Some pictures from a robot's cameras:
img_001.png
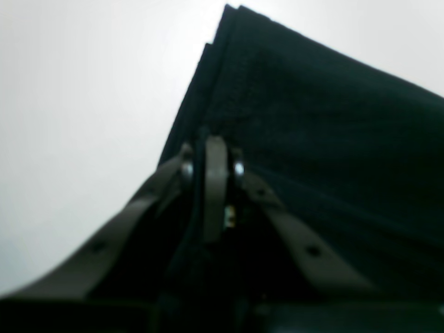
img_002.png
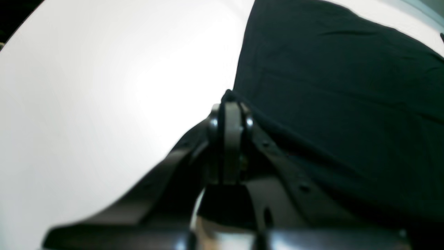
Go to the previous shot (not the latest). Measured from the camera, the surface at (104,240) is 63 mm away.
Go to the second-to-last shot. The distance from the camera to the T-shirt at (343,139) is 159 mm.
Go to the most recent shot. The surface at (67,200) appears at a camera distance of 166 mm.
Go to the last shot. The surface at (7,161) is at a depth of 173 mm.
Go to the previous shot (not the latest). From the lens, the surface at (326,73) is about 156 mm away.
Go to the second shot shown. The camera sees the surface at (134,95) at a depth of 220 mm.
